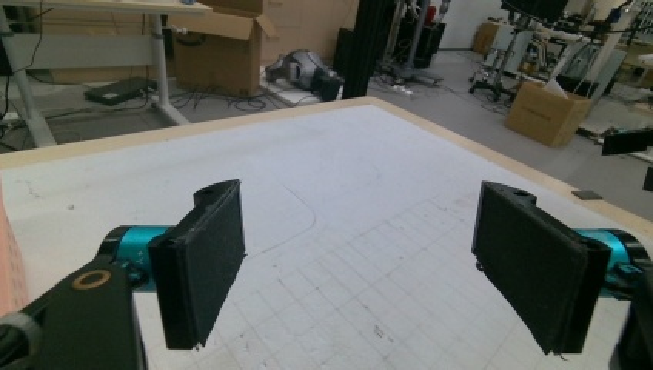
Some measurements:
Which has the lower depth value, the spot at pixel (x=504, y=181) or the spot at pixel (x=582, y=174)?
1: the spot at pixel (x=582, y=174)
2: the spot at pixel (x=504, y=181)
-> 2
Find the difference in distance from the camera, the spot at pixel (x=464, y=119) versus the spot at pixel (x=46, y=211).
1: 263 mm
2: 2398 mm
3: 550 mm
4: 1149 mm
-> 2
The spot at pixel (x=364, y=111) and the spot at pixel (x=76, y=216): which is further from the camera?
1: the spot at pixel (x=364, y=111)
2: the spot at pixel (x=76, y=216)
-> 1
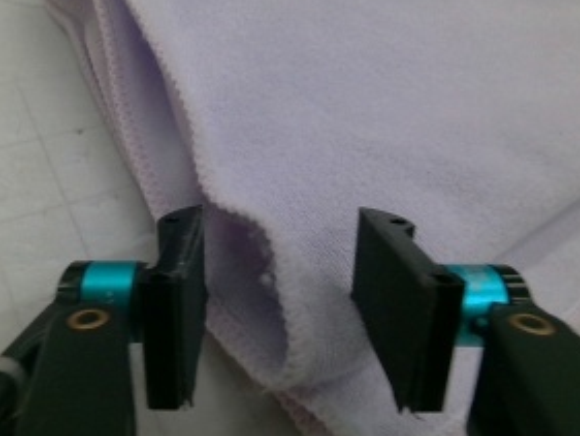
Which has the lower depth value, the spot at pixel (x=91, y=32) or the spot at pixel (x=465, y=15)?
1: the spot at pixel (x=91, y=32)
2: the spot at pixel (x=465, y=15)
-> 1
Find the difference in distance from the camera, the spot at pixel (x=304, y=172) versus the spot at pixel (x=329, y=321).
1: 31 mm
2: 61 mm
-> 1
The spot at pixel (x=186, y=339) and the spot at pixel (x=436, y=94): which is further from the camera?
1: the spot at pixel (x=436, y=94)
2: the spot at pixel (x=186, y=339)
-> 1
